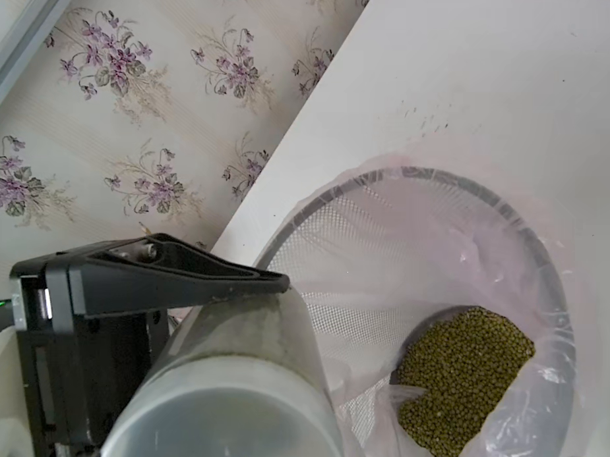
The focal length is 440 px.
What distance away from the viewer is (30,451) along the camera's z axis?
12.8 cm

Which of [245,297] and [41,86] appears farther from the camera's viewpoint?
[41,86]

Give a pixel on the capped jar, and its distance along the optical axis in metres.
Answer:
(229, 455), 0.108 metres

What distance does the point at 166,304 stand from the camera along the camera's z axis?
0.181 meters

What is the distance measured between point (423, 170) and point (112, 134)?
54.4cm

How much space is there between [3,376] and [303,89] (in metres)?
0.787

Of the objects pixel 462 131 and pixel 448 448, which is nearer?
pixel 448 448

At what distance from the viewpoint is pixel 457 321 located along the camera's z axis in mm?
503

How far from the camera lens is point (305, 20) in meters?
0.821

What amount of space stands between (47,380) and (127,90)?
1.901ft

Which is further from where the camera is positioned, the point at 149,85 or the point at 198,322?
the point at 149,85

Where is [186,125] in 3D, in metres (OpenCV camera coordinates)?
(-0.195, -0.161, 0.754)

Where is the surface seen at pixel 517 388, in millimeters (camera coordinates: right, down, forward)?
(108, 75, 218)

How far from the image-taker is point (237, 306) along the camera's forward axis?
17.9cm

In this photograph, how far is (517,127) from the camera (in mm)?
569

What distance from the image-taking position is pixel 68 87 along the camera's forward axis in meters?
0.623

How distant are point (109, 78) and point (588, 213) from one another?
2.126 feet

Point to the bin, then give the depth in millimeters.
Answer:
(408, 172), 299 millimeters

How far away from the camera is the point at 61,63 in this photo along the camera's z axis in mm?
609
